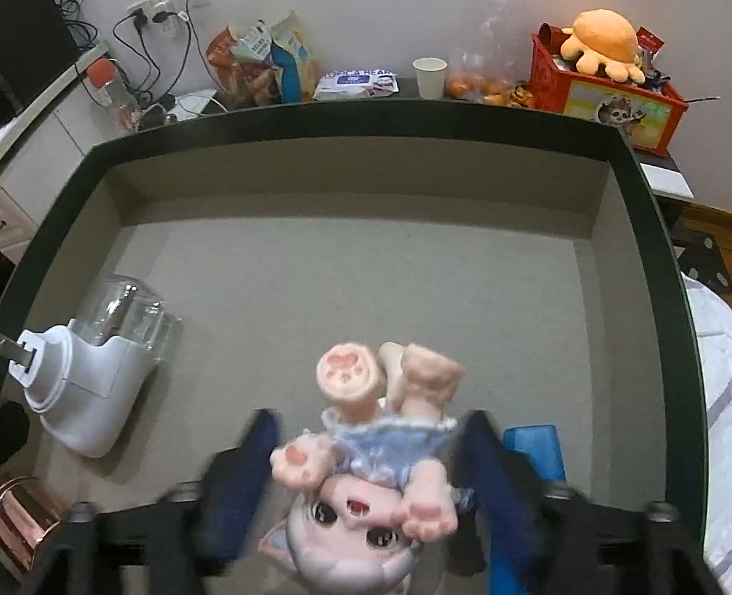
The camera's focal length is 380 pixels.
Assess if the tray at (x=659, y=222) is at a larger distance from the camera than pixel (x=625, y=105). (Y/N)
N.

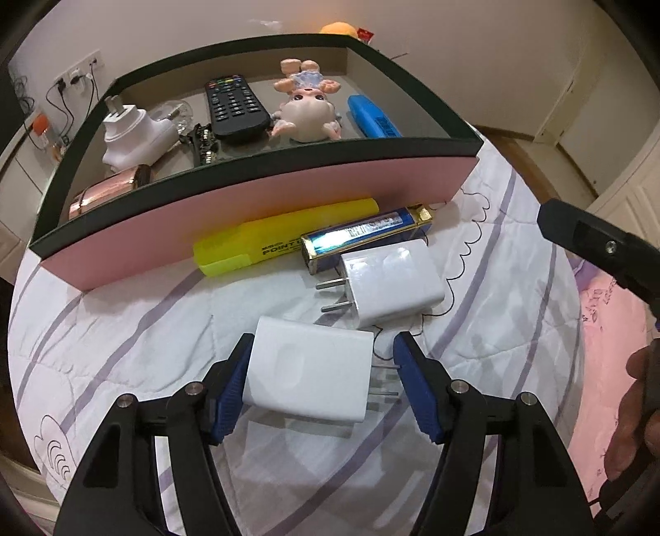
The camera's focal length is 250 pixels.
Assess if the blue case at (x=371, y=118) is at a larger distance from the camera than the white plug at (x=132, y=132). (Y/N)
Y.

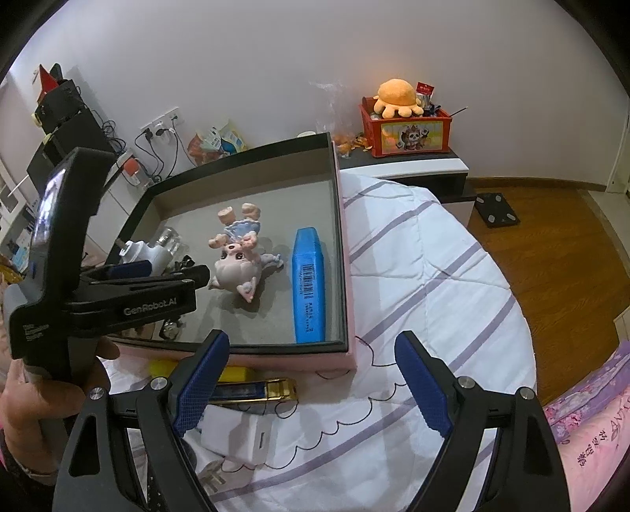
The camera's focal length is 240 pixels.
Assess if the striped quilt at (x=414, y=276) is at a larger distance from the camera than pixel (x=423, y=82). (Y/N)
N.

